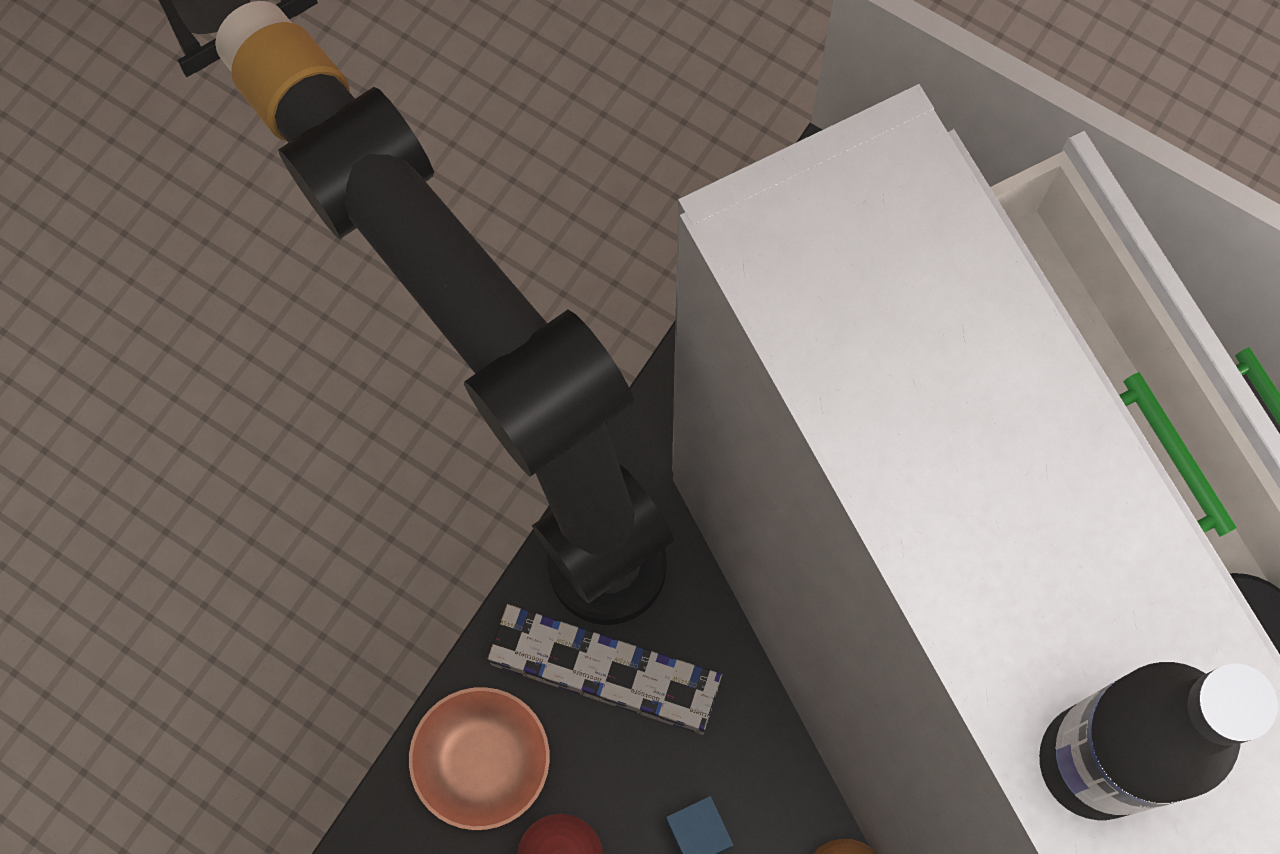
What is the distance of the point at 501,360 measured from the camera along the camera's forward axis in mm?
1163

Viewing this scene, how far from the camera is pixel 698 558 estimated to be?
154.6 centimetres

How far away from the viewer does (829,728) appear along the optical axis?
137.5cm

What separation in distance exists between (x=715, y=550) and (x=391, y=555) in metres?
0.850

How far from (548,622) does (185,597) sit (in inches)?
36.25

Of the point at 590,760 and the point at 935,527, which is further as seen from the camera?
the point at 590,760

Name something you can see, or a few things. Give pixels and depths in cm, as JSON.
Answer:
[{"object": "bowl", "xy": [479, 758], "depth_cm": 149.6}, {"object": "block", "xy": [699, 829], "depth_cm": 143.4}]

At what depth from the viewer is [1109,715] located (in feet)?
2.537

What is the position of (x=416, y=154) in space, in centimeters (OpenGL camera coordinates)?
(-16.2, 19.8, -128.0)

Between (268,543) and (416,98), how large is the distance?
0.654m

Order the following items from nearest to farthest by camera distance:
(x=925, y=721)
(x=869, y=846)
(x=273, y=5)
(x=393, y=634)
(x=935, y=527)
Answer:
(x=935, y=527) < (x=925, y=721) < (x=273, y=5) < (x=869, y=846) < (x=393, y=634)

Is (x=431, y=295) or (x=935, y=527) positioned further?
(x=431, y=295)

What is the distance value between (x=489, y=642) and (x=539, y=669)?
0.067m

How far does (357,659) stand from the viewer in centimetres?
223.6

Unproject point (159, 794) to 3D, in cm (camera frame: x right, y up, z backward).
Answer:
(-59.7, -45.6, -219.2)

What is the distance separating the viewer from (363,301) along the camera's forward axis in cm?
237.2

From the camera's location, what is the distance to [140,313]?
2371mm

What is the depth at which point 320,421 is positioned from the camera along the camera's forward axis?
2325 mm
